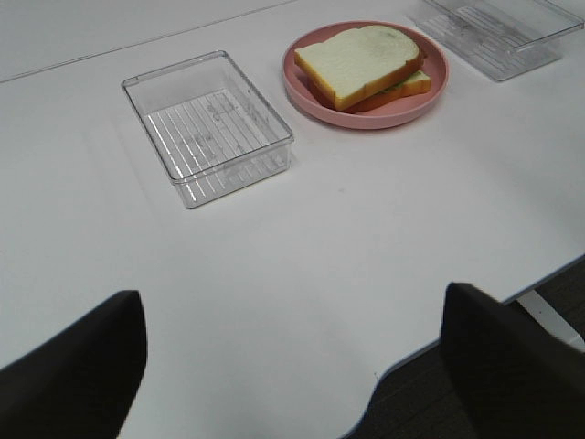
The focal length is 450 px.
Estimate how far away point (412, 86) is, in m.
0.556
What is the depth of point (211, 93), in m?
0.592
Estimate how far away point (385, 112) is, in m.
0.550
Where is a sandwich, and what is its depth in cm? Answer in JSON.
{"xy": [366, 68], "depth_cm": 53.5}
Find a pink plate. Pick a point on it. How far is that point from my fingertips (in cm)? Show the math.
Where the fingertips would meet: at (290, 318), depth ≈ 12.1 cm
Pink plate: at (398, 112), depth ≈ 54.9 cm
Forward = object depth − fingertip depth = 54.9 − 12.1 = 42.8 cm
Right of the fingertips ≈ 13.1 cm
Down from the fingertips ≈ -13.8 cm
Total distance = √(forward² + right² + down²) = √(42.8² + 13.1² + (-13.8)²) = 46.8 cm
